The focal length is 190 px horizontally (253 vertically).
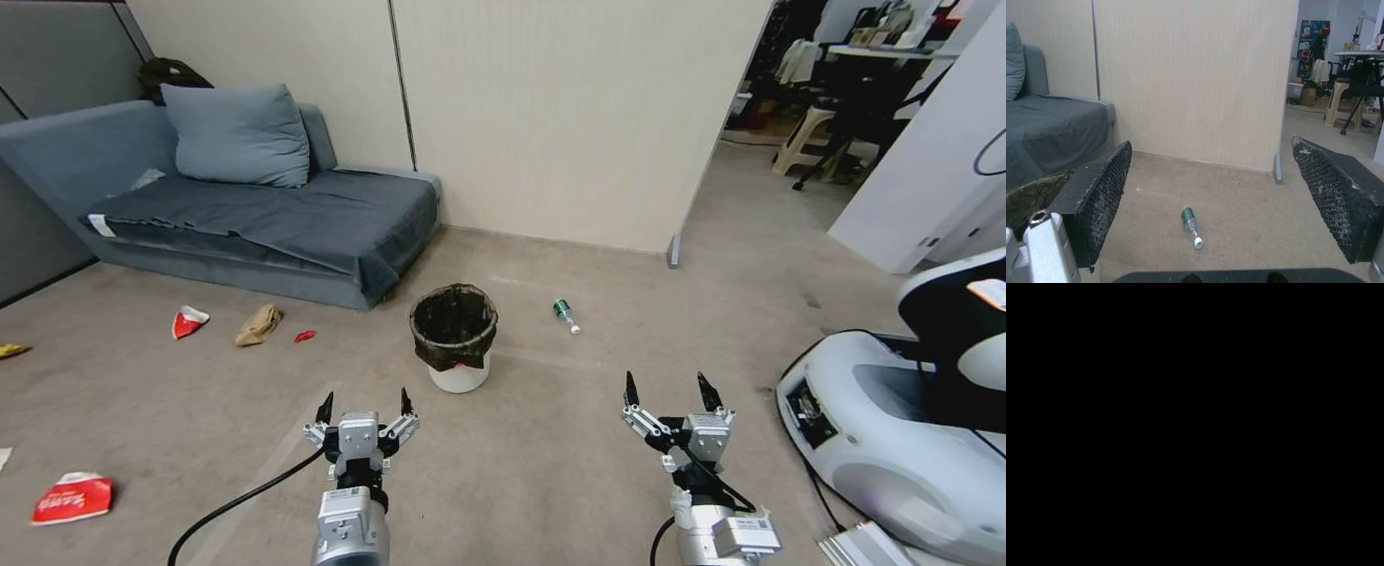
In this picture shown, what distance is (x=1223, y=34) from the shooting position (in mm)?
1087

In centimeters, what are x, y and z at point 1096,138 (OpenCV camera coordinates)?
(-59.3, -1.3, 116.8)

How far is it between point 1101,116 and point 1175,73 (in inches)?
19.77

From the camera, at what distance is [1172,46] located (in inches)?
45.90

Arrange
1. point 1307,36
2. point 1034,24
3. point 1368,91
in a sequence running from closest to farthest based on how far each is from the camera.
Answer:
point 1034,24 < point 1368,91 < point 1307,36

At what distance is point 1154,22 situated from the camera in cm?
115.2

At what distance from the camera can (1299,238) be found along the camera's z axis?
78.6cm

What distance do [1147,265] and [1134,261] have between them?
0.05 m

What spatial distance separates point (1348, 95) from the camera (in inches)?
82.97

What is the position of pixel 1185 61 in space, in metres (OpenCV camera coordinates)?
(-0.056, -0.363, 1.170)

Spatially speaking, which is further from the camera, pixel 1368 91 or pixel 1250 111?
pixel 1368 91

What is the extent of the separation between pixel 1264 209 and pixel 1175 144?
0.65 m

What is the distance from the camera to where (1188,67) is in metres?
1.18

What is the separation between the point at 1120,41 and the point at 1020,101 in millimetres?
639

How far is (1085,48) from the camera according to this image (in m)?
1.28

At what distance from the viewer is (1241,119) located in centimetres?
118.3

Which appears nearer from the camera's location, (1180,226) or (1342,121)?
(1180,226)

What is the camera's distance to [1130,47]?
122.4 centimetres

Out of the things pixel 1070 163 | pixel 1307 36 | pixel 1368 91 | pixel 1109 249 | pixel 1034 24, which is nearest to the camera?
pixel 1109 249

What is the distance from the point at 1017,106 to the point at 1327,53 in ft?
20.43

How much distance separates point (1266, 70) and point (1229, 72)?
0.670 feet

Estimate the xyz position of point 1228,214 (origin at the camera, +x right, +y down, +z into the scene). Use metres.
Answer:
(0.153, 0.250, 0.878)
